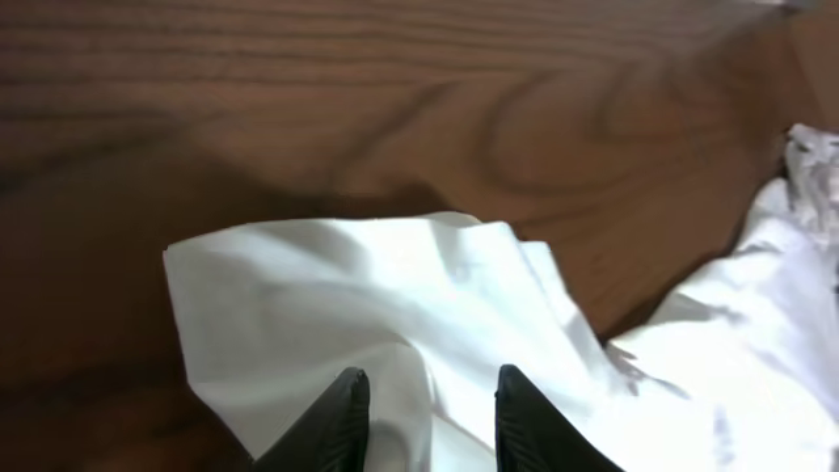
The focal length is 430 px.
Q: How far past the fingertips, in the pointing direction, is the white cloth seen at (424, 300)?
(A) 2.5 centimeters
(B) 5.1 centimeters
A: B
